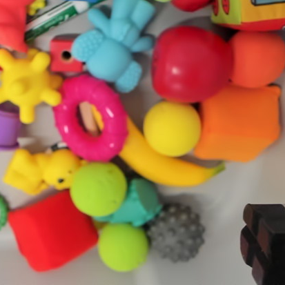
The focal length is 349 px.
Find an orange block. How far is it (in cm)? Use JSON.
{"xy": [239, 122], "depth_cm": 36.4}
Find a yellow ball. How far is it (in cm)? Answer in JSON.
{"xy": [172, 128], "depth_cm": 35.5}
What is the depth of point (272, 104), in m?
0.37
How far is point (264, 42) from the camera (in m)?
0.34
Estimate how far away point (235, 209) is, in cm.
45.2
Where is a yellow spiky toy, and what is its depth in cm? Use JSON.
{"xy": [24, 83], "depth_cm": 33.7}
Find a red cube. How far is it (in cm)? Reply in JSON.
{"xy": [51, 229], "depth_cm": 39.5}
